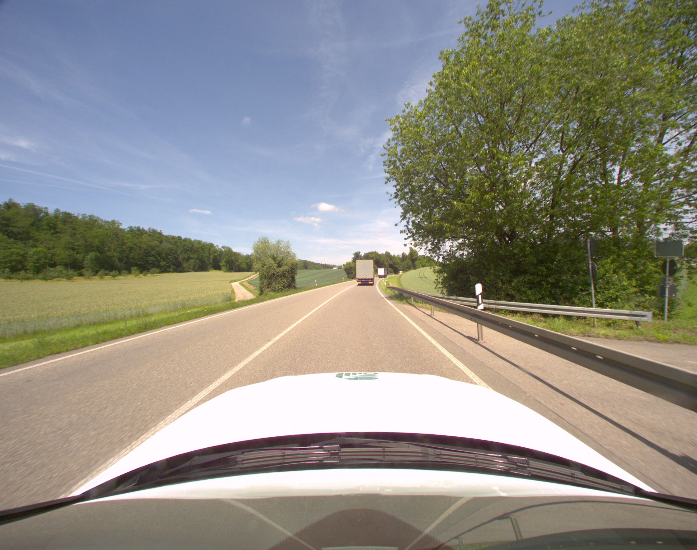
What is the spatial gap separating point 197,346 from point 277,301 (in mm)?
10679

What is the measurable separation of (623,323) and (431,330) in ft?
23.7

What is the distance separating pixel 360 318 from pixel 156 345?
575 centimetres

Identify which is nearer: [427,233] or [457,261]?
[427,233]

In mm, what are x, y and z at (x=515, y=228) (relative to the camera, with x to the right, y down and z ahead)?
(6289, -1725, 10103)

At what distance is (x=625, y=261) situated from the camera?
419 inches

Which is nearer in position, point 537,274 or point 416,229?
point 537,274

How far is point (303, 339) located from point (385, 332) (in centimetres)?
214

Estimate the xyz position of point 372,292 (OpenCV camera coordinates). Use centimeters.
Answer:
(173, 171, 2319)

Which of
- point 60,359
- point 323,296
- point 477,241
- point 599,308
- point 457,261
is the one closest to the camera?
point 60,359

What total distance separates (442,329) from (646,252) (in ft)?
32.6

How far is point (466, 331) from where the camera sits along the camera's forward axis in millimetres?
6912

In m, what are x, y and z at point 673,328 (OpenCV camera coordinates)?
(10.41, 1.77, 8.48)

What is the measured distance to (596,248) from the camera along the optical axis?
426 inches

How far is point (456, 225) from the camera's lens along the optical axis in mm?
11329

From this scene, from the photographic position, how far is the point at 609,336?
7752 mm

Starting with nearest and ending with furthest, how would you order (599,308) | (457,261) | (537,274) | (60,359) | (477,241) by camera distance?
(60,359) → (599,308) → (537,274) → (477,241) → (457,261)

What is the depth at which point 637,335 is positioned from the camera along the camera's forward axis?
304 inches

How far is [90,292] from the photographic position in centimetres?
4794

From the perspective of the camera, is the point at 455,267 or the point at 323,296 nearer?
the point at 455,267

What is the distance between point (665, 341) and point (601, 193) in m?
4.62

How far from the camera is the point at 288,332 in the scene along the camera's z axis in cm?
710

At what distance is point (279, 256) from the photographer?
38602 millimetres
